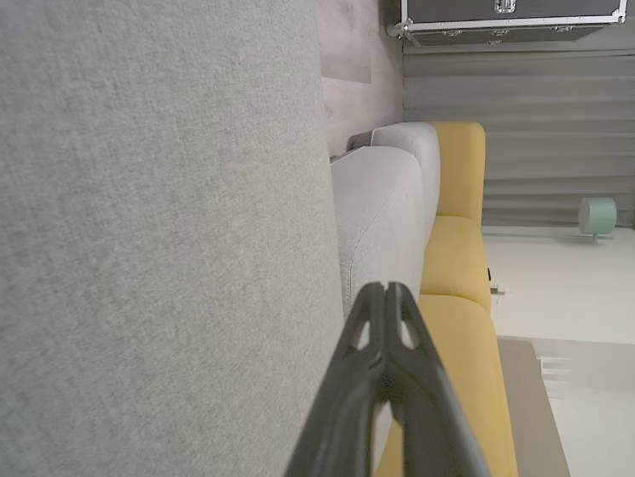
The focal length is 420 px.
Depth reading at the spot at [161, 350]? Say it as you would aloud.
one hundred fifty-nine millimetres
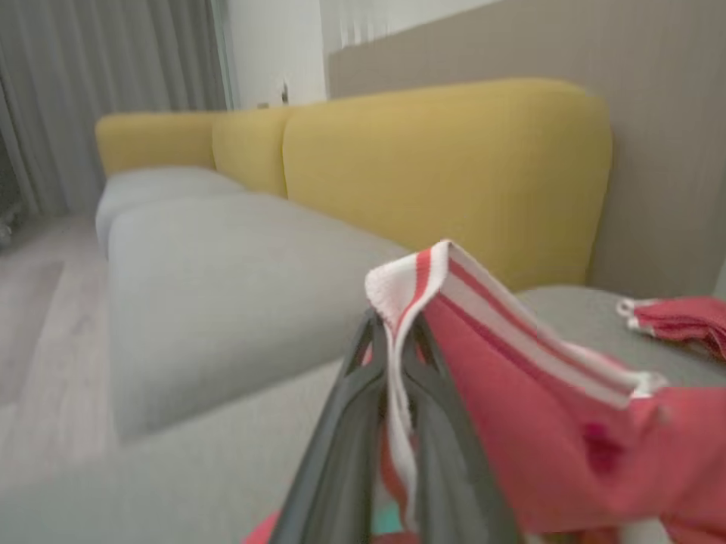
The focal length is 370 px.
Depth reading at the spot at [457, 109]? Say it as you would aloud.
six hundred ninety-eight millimetres
